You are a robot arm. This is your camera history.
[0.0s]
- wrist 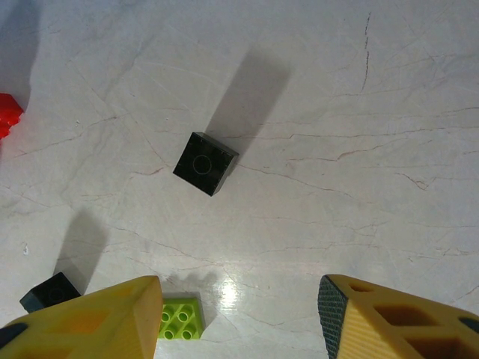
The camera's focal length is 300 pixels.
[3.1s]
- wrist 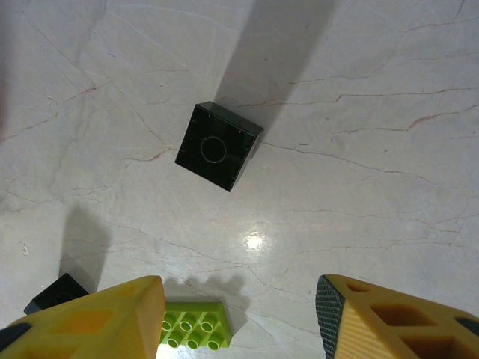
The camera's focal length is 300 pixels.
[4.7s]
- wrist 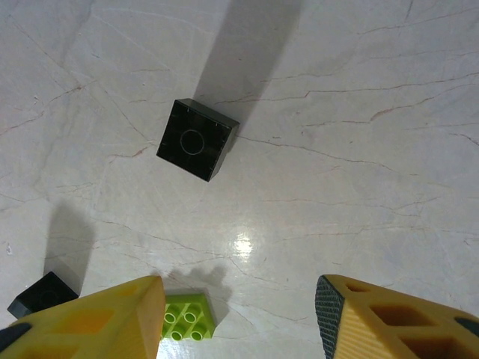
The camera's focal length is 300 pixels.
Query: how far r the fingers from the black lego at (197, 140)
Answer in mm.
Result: 82 millimeters
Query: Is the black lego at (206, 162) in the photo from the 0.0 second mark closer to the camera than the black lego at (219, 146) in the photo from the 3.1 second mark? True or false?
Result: False
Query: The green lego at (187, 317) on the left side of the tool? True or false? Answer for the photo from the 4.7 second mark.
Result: True
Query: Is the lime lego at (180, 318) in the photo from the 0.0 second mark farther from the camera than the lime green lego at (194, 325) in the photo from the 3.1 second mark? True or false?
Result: True
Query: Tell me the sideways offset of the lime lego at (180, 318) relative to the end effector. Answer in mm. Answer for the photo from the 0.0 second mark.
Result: Left by 46 millimeters
